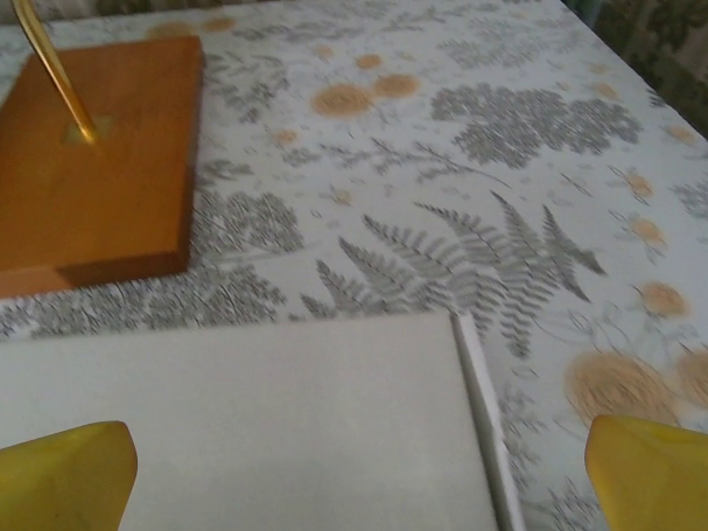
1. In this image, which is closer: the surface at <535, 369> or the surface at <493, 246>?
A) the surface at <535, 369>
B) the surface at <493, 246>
A) the surface at <535, 369>
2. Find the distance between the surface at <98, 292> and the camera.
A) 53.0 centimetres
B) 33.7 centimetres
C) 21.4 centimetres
C) 21.4 centimetres
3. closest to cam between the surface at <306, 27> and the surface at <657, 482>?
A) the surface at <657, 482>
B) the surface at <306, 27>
A) the surface at <657, 482>
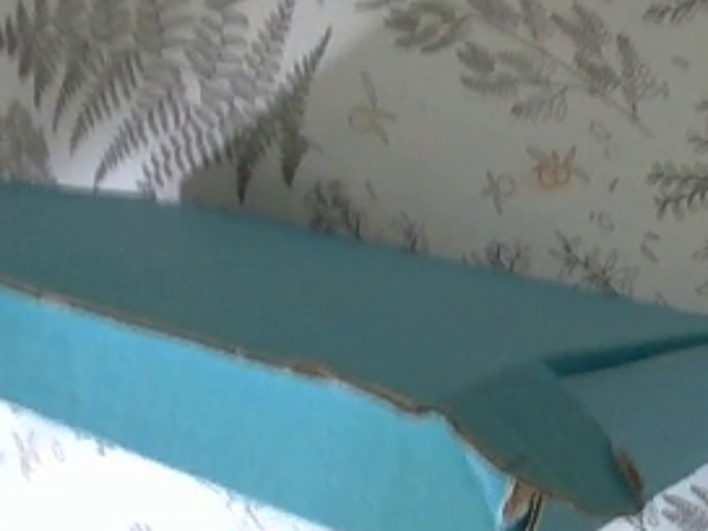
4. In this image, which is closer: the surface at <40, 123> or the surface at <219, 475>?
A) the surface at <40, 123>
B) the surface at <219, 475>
B) the surface at <219, 475>
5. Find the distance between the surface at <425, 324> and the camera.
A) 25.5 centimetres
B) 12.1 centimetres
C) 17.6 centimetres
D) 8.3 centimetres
C) 17.6 centimetres
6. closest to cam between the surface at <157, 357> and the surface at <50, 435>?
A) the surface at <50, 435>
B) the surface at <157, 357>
B) the surface at <157, 357>
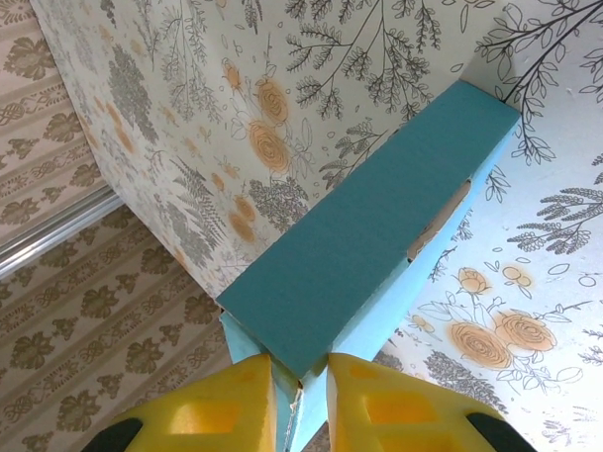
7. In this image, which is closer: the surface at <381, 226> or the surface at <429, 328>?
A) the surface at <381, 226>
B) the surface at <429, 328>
A) the surface at <381, 226>
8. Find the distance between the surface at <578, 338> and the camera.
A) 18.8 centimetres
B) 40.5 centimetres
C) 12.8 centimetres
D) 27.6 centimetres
A) 18.8 centimetres
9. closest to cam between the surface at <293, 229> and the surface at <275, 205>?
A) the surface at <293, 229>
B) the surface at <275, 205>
A) the surface at <293, 229>
